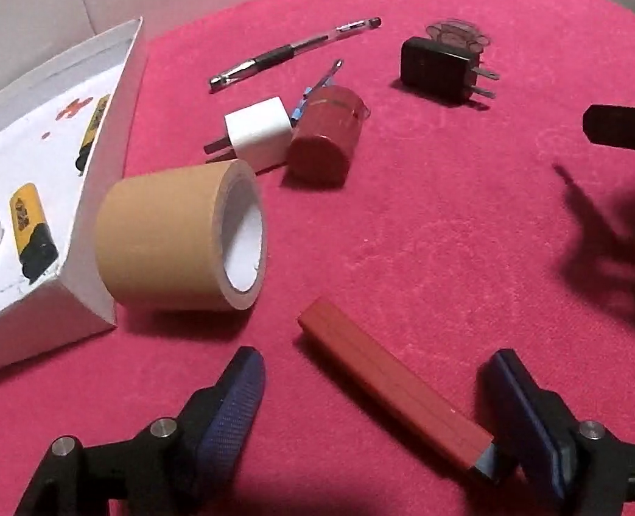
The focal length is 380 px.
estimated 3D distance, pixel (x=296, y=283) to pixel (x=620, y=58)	34.6 centimeters
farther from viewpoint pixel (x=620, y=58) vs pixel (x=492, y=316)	pixel (x=620, y=58)
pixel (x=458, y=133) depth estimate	17.8 centimeters
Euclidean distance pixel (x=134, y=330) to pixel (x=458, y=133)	18.0 centimeters
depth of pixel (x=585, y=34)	24.9 centimeters
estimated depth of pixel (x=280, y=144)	16.7 centimeters
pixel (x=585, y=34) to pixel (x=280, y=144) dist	33.2 centimeters
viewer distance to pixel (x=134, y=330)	14.1 centimeters
